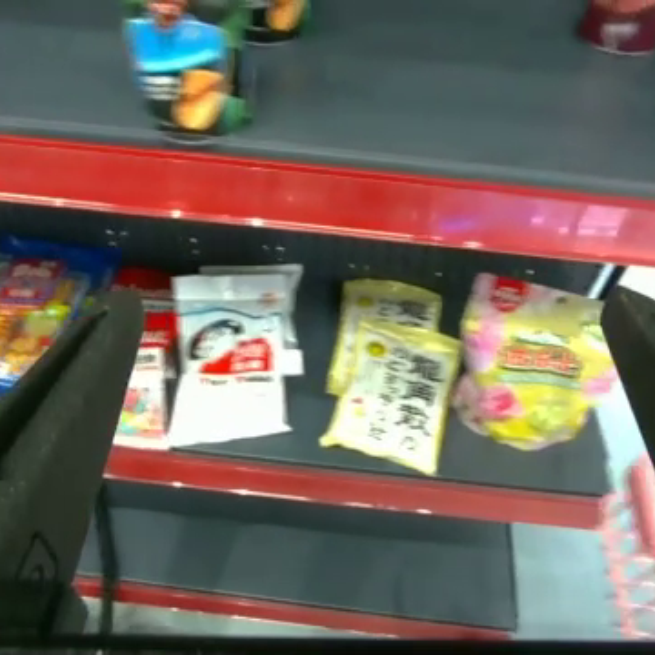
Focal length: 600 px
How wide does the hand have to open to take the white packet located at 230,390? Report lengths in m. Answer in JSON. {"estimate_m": 0.117}
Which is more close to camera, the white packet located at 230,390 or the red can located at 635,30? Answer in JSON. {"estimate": "red can"}
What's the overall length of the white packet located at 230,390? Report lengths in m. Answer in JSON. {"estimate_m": 0.213}
